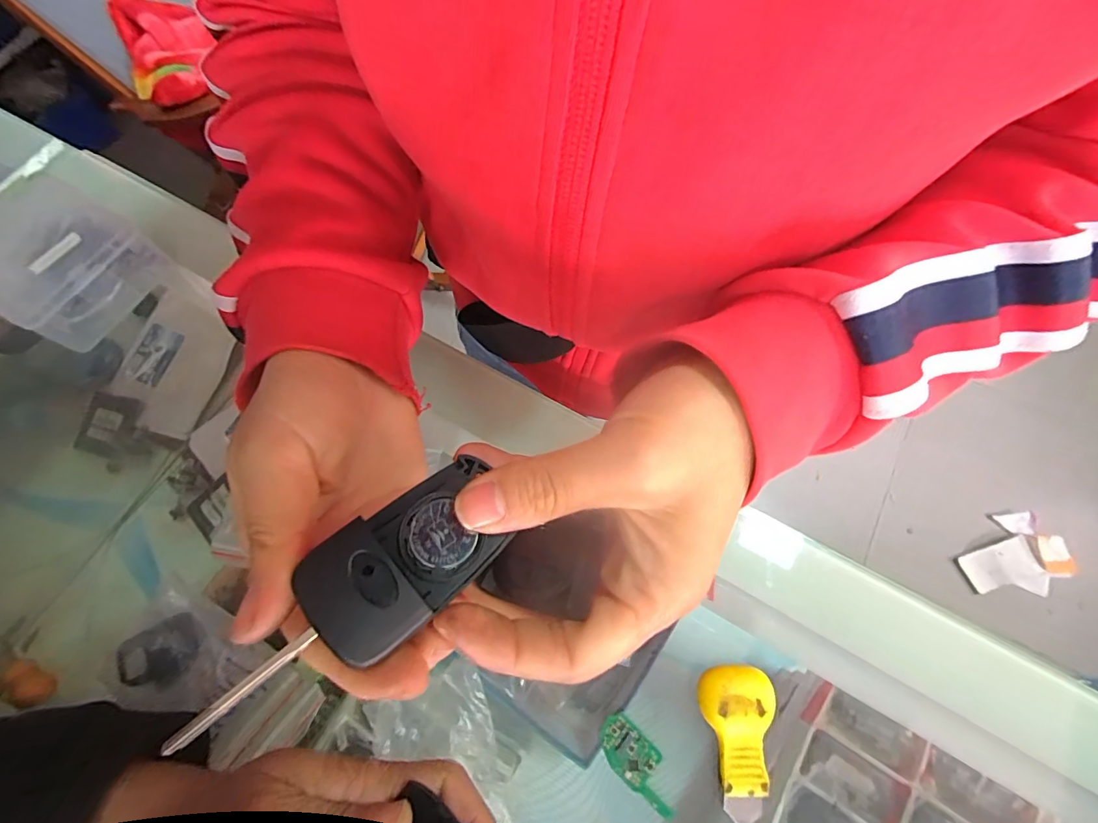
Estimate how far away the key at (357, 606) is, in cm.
12.7
